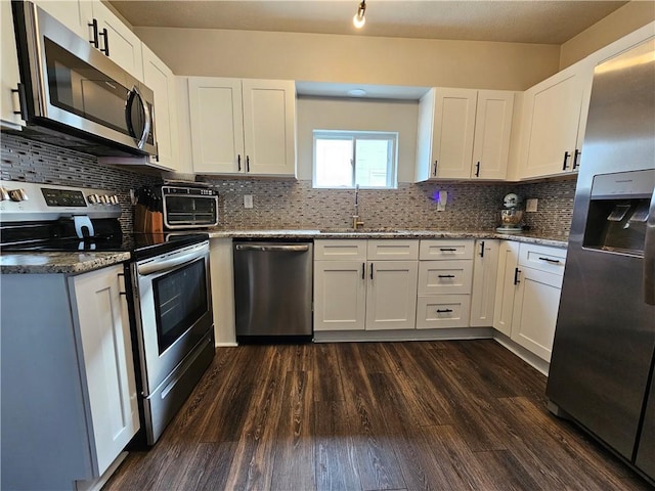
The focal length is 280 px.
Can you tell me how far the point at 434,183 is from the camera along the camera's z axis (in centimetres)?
276

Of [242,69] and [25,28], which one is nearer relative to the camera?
[25,28]

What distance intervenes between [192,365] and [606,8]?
376cm

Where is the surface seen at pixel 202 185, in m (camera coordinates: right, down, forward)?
(-1.00, -0.48, 2.21)

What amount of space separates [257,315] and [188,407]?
0.79m

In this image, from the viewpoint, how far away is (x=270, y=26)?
228 centimetres

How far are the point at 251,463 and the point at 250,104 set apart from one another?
236 centimetres

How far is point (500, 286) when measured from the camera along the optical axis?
2305 millimetres

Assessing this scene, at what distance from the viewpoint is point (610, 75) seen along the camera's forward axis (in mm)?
1227

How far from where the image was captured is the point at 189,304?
1701 millimetres

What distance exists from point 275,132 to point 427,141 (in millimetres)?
1341

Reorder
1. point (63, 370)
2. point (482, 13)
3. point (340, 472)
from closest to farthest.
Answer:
1. point (63, 370)
2. point (340, 472)
3. point (482, 13)

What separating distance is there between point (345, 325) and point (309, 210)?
113 centimetres

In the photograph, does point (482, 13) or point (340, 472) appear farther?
point (482, 13)

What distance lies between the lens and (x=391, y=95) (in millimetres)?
2609

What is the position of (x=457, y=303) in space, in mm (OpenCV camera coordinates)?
(1102, 488, 2352)

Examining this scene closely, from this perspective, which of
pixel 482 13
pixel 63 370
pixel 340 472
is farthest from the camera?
pixel 482 13

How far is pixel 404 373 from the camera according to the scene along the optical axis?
1905mm

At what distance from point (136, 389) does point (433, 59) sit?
3142mm

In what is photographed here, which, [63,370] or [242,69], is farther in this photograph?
[242,69]

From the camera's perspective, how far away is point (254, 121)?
89.5 inches

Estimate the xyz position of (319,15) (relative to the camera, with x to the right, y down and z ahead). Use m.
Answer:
(-0.06, -1.77, 2.14)

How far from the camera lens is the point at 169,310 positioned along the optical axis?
1.46m
